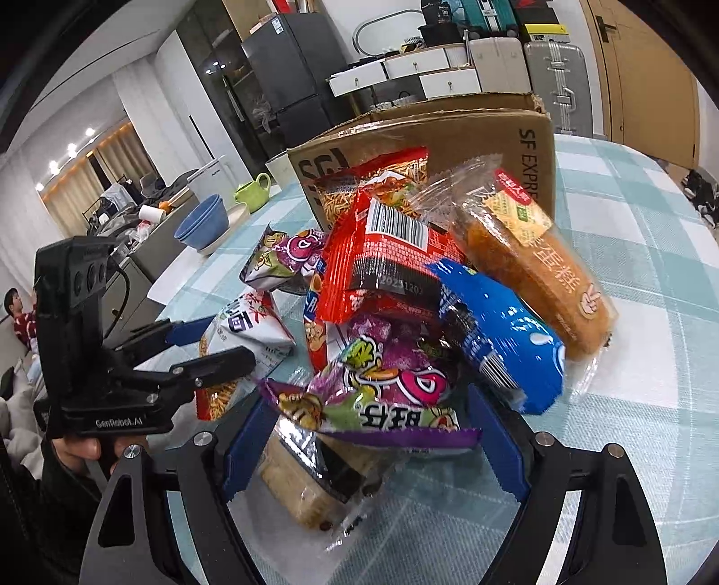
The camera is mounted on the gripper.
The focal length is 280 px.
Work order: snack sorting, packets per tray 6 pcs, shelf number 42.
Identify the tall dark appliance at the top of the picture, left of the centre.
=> A refrigerator
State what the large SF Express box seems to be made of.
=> Cardboard
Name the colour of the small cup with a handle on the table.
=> Lime green
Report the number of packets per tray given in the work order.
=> The work order gives 6 pcs per tray.
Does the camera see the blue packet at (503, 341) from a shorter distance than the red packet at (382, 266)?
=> yes
